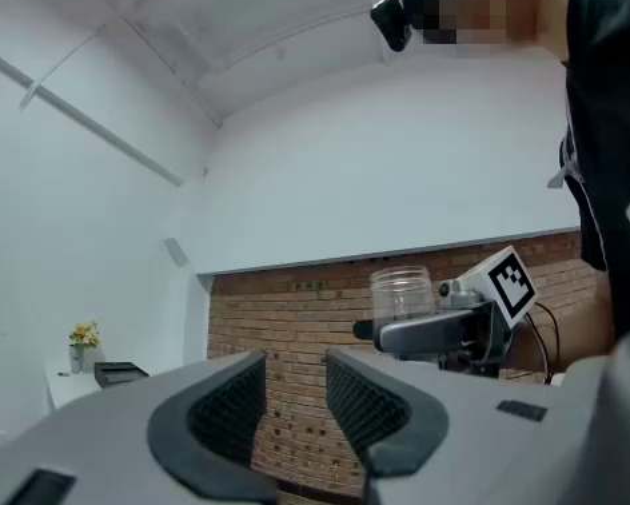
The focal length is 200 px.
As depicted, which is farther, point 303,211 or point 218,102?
point 218,102

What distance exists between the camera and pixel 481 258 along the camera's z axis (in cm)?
88.5

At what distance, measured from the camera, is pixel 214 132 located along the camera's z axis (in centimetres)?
167.7

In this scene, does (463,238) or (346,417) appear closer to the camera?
(346,417)

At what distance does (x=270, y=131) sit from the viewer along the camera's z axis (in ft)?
4.719

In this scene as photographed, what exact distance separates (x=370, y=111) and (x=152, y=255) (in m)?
1.766

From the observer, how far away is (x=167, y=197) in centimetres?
125.6

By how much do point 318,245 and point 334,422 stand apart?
955 mm

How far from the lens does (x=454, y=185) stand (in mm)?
907

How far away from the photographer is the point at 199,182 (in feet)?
4.597

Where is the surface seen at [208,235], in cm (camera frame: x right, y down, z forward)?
(-75.5, -12.2, 132.0)

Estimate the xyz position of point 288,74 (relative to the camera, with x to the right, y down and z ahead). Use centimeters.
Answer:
(-19.8, -157.4, 142.9)

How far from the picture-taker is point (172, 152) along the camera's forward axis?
1.241 metres

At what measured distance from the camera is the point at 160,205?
1.199 meters

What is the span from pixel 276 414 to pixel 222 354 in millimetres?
534

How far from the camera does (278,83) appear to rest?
1499 mm

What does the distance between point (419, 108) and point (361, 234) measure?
965 mm

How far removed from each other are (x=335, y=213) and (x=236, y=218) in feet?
2.188

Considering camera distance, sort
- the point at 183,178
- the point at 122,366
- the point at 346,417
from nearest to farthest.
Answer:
the point at 346,417 → the point at 122,366 → the point at 183,178

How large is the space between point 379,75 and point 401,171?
100.6 cm

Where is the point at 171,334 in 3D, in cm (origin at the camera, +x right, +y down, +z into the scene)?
(-98.2, 57.1, 113.1)

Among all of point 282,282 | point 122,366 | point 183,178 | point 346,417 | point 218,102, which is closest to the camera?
point 346,417

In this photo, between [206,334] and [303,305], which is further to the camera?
[206,334]
